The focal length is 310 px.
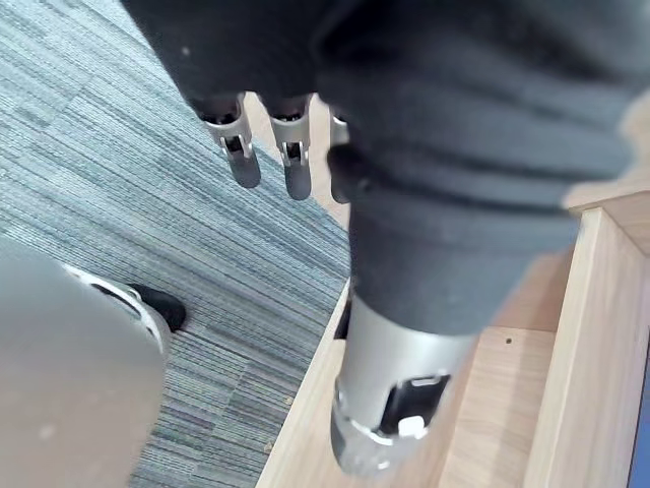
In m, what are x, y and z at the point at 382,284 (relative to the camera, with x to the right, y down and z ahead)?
(0.009, 0.006, 0.057)

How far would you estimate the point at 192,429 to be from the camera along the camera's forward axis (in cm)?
53.7

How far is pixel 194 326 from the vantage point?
0.557 meters

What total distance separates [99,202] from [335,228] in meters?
0.444

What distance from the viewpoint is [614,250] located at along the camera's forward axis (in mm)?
307

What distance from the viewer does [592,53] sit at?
3.7 cm

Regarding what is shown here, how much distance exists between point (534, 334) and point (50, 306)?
2.473 feet

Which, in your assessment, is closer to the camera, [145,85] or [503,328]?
[145,85]

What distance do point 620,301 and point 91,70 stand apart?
2.708 ft

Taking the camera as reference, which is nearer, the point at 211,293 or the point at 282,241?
the point at 211,293

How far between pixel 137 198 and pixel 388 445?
0.608 metres

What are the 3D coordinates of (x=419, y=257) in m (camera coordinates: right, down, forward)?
(0.014, 0.001, 0.051)

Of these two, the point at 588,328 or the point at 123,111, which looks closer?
the point at 588,328

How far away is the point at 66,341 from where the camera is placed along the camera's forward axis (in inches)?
5.01

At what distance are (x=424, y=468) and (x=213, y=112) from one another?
0.755 metres

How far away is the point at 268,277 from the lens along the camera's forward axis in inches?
24.71

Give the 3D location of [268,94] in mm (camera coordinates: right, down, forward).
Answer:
(-16, -39, 76)

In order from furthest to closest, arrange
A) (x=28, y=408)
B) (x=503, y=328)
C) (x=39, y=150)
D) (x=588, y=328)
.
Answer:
(x=503, y=328) > (x=39, y=150) > (x=588, y=328) > (x=28, y=408)

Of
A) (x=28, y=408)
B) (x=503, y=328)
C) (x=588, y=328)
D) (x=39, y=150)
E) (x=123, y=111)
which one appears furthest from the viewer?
(x=503, y=328)

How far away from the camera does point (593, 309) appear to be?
0.921 ft

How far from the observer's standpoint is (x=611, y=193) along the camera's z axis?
0.286 m

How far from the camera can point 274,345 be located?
0.617 meters

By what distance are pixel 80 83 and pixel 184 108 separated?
161 mm
